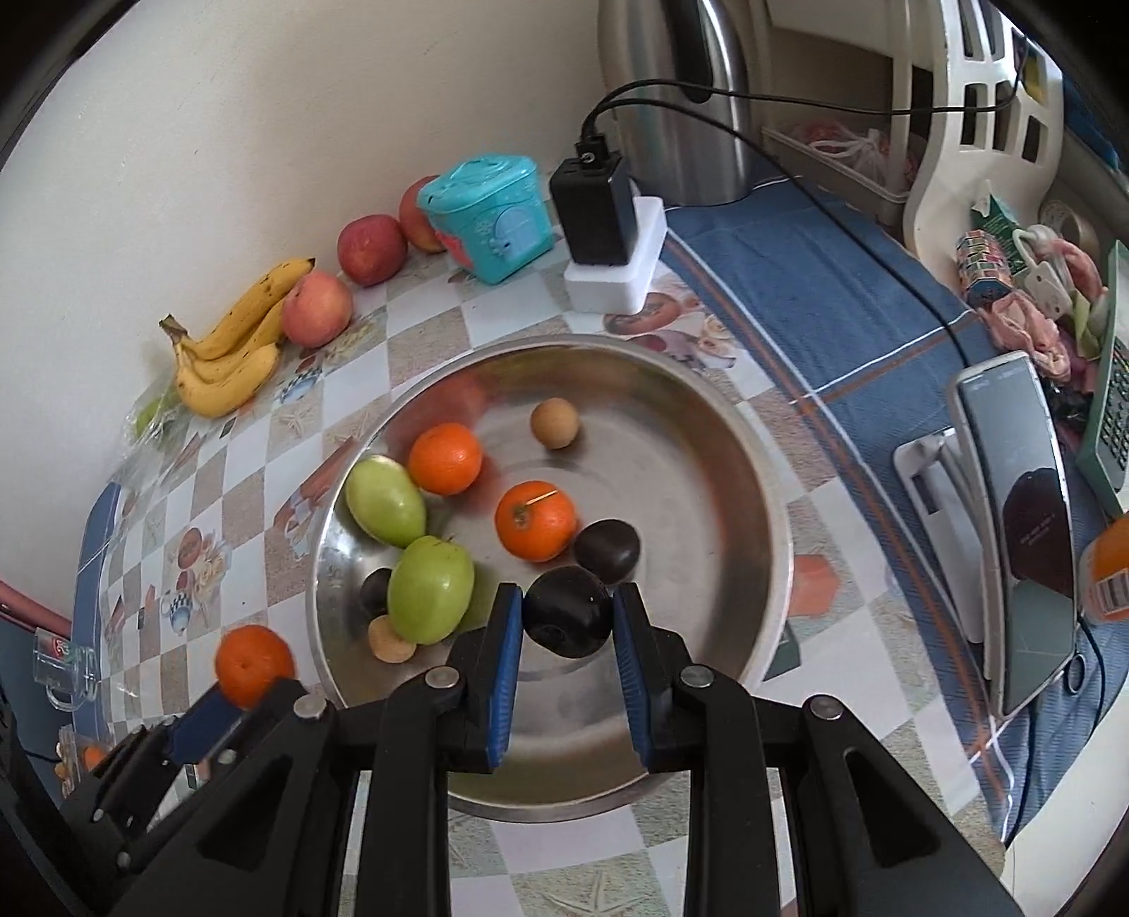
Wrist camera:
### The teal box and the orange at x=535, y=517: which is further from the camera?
The teal box.

